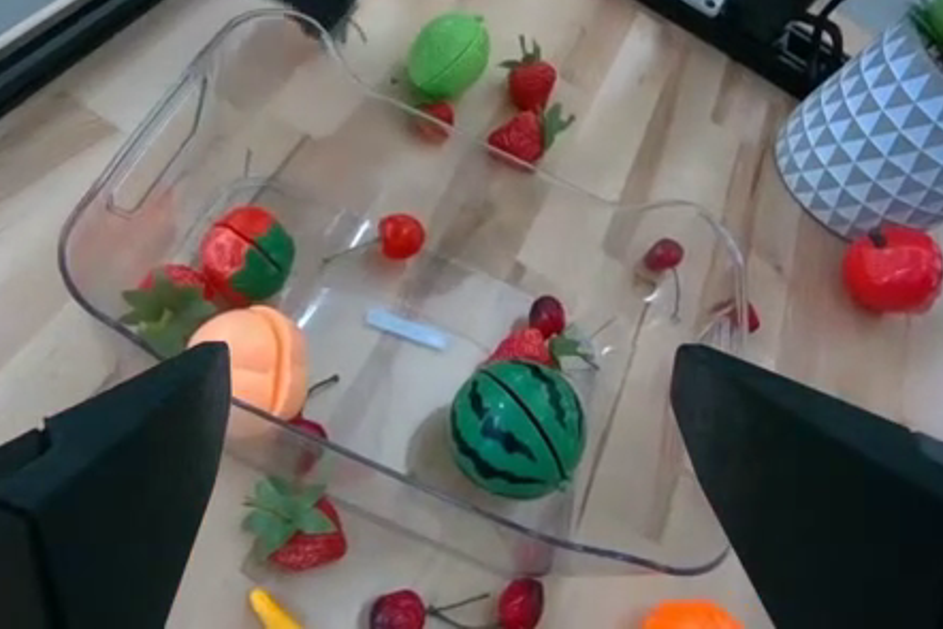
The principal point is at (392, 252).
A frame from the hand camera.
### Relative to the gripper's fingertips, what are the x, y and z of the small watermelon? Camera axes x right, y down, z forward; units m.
(0.041, 0.054, 0.178)

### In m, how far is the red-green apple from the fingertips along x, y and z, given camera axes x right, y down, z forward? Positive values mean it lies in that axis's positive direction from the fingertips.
(-0.075, -0.018, 0.200)

